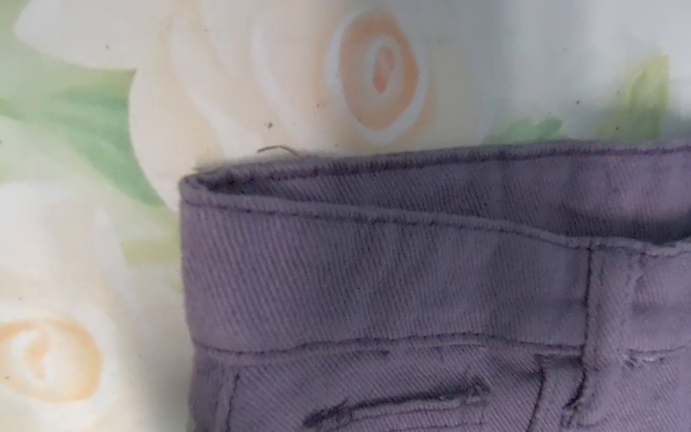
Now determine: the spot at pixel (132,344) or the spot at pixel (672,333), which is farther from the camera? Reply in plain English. Comparing the spot at pixel (132,344) with the spot at pixel (672,333), the object at greater depth is the spot at pixel (672,333).
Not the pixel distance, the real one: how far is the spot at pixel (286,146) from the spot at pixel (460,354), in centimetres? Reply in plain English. The estimated distance from the spot at pixel (460,354) to the spot at pixel (286,146) is 6.8 cm.
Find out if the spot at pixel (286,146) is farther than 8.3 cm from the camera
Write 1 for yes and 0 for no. 1
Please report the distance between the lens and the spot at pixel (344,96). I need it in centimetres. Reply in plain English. The camera's distance to the spot at pixel (344,96) comes out to 11.3 cm.
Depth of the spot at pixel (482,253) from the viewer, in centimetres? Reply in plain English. The spot at pixel (482,253) is at a depth of 11.7 cm.
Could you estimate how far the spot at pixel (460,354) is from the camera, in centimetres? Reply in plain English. The camera's distance to the spot at pixel (460,354) comes out to 11.6 cm.
